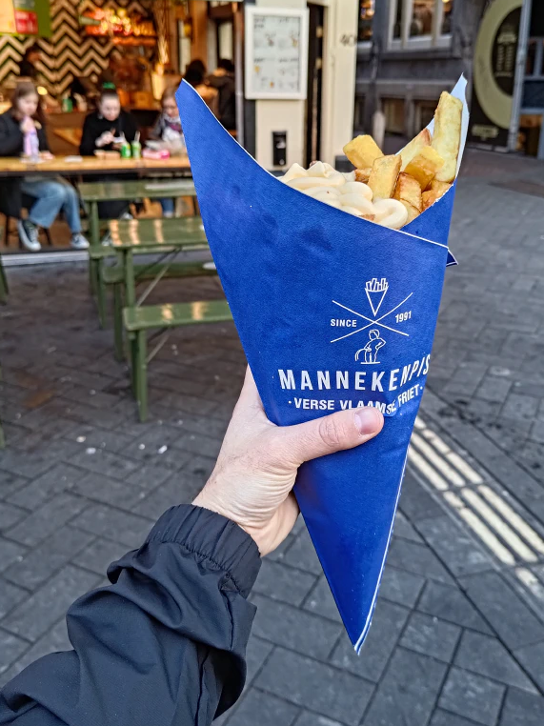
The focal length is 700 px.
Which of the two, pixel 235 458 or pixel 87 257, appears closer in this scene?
pixel 235 458

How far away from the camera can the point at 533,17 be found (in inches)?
640

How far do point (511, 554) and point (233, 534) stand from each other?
103 inches

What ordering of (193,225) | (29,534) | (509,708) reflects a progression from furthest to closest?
(193,225)
(29,534)
(509,708)

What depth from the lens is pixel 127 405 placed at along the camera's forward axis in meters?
4.98

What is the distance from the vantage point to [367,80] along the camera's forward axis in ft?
71.3

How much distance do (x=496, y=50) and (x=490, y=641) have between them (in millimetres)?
17536

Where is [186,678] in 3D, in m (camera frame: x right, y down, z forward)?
(-0.13, 0.48, 1.09)

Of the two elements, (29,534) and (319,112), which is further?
(319,112)

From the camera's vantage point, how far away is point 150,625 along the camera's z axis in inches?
43.2

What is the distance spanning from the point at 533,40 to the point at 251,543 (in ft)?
59.4

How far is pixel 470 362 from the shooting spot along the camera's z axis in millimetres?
5680

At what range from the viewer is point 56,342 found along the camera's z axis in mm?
6066

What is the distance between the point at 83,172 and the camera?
26.8 feet

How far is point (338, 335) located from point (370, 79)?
2233cm

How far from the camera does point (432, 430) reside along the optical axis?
4692mm

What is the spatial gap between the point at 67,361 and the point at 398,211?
484 cm

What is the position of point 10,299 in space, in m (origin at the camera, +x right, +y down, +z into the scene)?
(-2.65, -0.65, 7.17)

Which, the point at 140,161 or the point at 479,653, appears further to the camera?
the point at 140,161

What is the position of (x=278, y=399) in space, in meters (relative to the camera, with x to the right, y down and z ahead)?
(0.01, 0.07, 1.42)

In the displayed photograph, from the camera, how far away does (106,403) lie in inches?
197

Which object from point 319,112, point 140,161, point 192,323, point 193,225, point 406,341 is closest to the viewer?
point 406,341

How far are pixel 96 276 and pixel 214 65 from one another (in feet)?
32.3
